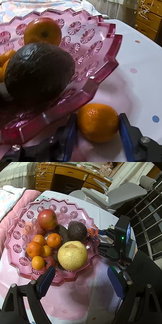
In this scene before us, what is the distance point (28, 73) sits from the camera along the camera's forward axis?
0.285 ft

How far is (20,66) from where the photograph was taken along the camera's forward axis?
8.6 cm

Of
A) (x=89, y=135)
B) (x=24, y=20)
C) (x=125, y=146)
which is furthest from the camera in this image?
(x=24, y=20)

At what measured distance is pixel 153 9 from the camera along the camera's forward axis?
2.889ft

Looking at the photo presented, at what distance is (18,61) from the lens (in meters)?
0.09

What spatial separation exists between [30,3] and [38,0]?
8.1 centimetres

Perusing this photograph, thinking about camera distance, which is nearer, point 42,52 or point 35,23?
point 42,52

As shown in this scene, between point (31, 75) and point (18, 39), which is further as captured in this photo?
point (18, 39)

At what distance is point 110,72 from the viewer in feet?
0.29

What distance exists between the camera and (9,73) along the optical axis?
87mm

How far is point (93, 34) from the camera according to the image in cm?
17.7

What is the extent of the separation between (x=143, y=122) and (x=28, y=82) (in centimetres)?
13.1

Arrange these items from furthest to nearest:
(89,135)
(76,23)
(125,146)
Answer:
(76,23) → (89,135) → (125,146)

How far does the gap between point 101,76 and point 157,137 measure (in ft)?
0.34

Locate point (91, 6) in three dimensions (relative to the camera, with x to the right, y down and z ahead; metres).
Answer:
(0.064, -0.578, 0.833)

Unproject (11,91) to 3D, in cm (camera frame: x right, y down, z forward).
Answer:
(-5.8, 0.8, 9.1)

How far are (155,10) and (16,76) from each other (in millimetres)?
1254

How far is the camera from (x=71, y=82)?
0.445ft

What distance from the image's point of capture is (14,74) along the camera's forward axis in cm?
8.6

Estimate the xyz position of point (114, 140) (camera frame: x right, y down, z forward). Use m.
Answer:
(0.035, 0.065, 0.118)

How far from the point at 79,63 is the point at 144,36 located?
8.90 inches

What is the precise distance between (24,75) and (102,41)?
0.11 meters

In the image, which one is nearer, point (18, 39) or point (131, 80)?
point (131, 80)
